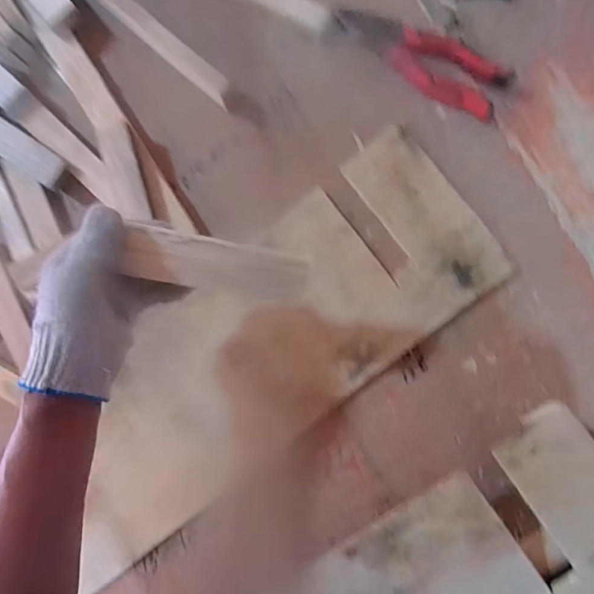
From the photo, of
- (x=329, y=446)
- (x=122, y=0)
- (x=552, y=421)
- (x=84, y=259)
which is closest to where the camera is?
(x=84, y=259)

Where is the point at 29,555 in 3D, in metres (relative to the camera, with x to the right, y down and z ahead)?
(-0.192, 0.185, 0.271)

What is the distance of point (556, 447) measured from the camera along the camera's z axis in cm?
35.1

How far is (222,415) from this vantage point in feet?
1.421

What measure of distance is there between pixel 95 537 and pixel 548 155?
2.132 feet

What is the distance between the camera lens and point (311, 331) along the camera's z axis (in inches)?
17.04

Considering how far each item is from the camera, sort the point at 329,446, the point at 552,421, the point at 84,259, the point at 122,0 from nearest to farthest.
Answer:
the point at 84,259
the point at 552,421
the point at 329,446
the point at 122,0

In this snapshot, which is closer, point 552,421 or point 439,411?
point 552,421

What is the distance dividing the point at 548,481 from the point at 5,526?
17.14 inches

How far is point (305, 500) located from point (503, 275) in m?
0.317

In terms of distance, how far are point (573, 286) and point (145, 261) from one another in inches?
16.55

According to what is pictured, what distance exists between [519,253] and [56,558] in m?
0.503

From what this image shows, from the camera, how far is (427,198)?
0.439m

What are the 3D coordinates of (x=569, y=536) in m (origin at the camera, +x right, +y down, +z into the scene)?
(0.243, 0.214, 0.342)

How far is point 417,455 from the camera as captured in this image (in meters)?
0.414

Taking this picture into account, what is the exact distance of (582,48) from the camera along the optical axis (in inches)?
17.92

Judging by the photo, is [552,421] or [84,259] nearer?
[84,259]

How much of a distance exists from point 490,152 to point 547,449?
30.4 centimetres

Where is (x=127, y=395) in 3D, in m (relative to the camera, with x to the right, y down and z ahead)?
(-0.193, 0.113, 0.449)

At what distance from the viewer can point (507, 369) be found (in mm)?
425

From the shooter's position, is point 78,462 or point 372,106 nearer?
point 78,462

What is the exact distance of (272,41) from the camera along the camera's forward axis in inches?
18.18

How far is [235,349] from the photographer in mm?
438
